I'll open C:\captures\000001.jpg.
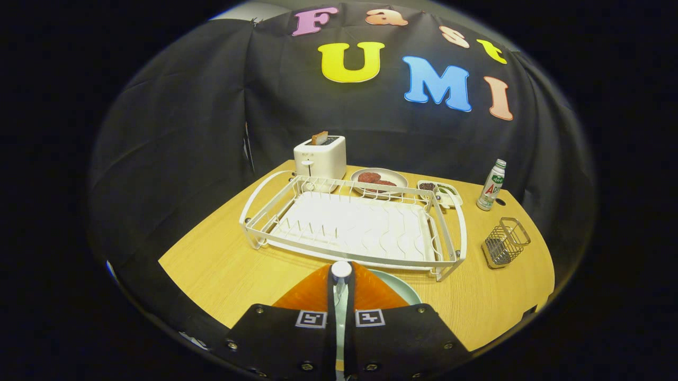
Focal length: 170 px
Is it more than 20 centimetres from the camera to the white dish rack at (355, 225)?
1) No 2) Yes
2)
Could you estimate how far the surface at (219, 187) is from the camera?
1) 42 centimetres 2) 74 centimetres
2)
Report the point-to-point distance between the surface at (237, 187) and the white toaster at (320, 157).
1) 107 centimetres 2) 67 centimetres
2)
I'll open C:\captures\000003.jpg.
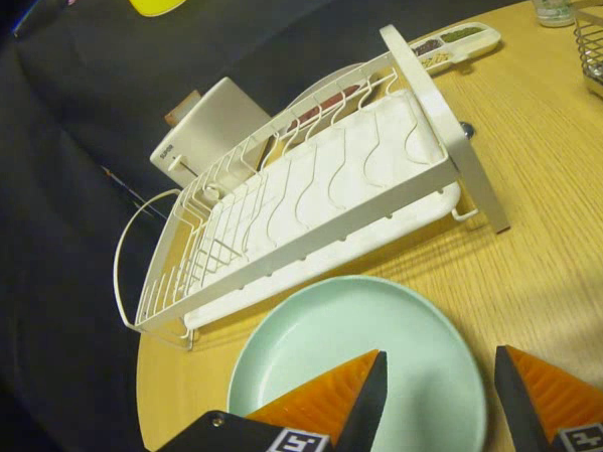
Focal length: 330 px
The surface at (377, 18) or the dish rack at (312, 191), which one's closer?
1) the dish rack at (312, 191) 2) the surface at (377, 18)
1)
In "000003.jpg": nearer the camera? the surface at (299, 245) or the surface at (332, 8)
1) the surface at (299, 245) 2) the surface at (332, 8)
1)
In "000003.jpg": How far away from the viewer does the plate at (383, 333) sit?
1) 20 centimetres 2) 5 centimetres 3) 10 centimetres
1)
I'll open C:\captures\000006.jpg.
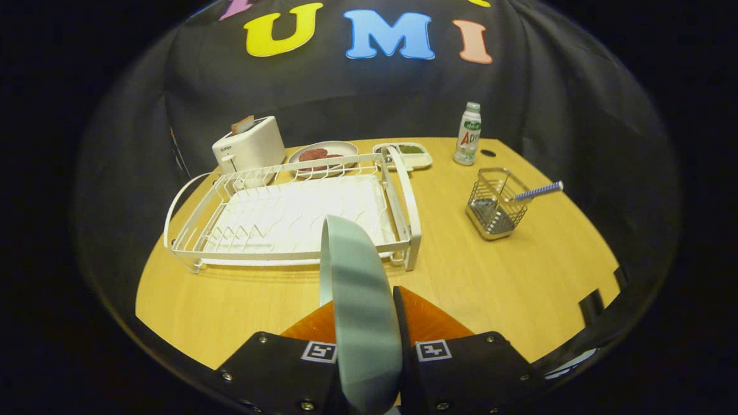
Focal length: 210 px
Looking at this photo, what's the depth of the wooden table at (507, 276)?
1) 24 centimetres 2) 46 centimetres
1)
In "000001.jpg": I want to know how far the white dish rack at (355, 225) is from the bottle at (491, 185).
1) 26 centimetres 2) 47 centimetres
2)
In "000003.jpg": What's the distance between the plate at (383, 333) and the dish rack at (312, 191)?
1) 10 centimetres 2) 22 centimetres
2)
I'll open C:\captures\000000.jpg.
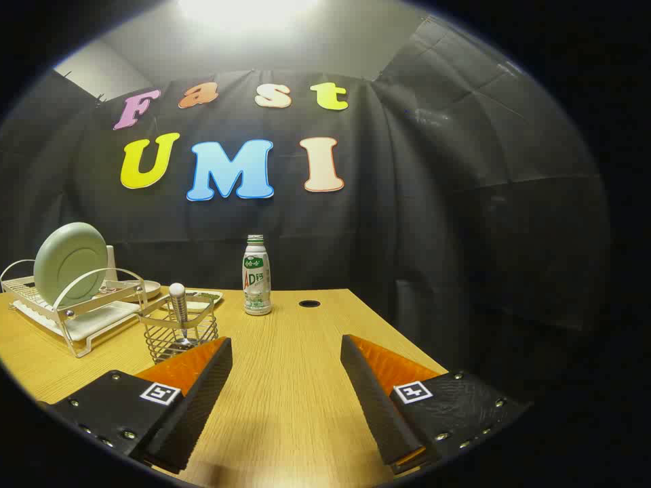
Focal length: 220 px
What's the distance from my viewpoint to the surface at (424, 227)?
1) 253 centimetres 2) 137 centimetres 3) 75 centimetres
3)
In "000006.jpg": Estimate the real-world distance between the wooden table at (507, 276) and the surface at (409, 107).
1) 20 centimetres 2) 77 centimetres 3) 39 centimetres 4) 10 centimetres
2)
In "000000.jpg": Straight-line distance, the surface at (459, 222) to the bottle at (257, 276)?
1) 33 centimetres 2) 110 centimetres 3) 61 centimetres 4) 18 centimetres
3)
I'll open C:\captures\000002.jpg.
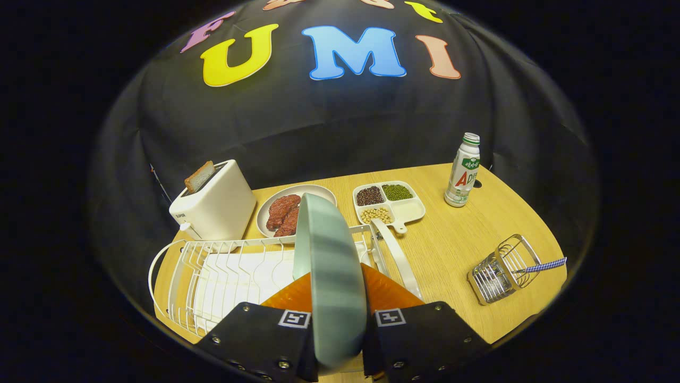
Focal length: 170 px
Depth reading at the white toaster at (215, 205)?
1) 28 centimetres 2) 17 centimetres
1)
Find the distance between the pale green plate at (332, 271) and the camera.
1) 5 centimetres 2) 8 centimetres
2)
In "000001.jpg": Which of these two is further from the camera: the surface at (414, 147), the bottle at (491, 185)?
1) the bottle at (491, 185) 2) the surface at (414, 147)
2)
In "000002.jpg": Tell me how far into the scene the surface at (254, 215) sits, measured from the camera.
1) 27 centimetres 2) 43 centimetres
2)
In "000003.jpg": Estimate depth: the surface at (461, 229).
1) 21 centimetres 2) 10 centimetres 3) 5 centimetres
1)
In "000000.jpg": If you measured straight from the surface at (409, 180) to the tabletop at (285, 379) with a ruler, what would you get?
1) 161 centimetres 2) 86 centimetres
2)
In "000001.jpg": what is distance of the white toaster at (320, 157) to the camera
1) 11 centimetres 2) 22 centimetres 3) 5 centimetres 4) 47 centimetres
4)
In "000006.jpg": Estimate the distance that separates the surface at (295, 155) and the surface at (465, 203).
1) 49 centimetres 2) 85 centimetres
1)
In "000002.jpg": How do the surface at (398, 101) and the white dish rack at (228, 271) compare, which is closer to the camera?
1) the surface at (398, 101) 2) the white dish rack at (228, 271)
2)
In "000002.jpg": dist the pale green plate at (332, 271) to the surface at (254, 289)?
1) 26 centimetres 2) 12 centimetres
1)
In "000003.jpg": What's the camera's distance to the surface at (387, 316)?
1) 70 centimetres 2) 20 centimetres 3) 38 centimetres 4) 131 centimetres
2)
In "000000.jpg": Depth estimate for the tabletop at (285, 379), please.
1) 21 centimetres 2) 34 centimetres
1)
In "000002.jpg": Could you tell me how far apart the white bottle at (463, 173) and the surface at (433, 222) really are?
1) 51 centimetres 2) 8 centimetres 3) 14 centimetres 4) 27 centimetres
3)
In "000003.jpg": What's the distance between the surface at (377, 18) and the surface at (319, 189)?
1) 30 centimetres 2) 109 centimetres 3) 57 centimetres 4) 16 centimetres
3)
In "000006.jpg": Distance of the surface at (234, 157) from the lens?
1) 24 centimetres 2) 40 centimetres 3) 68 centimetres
2)
